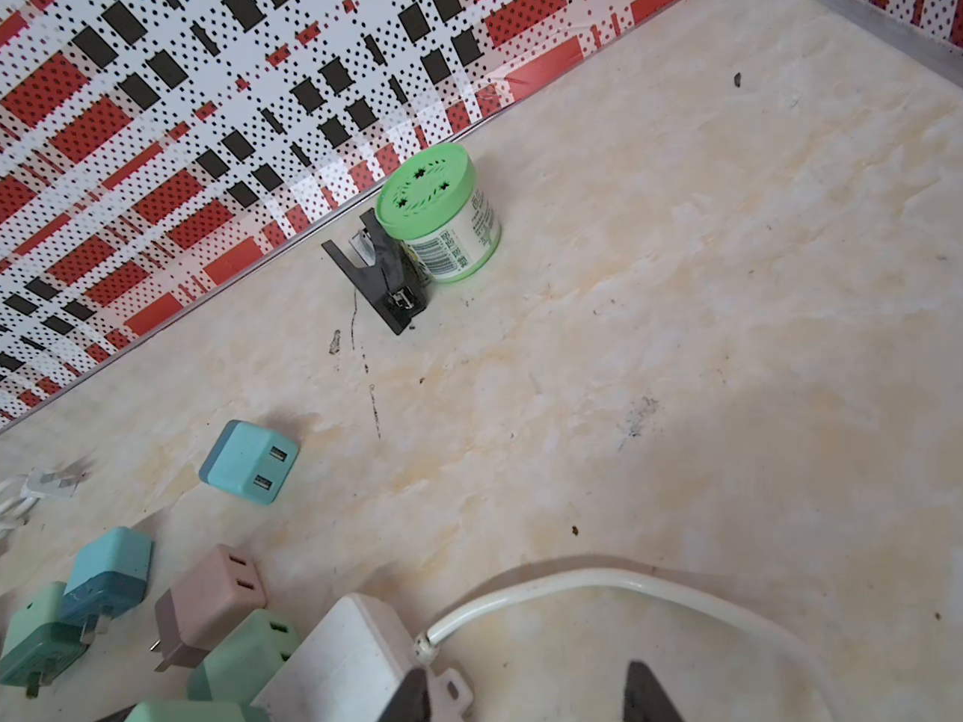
Would `dist(the blue socket block near (x=248, y=463)) < dist(the power strip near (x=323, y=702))` evaluate to true, with dist measured from the camera? -> no
Gust hitting the power strip on its centre-facing side: would it move left or right in the photo? -> left
To approach the blue socket block near (x=248, y=463) from its side facing toward the gripper, should you come in from the right or left, in the camera's view? -> right
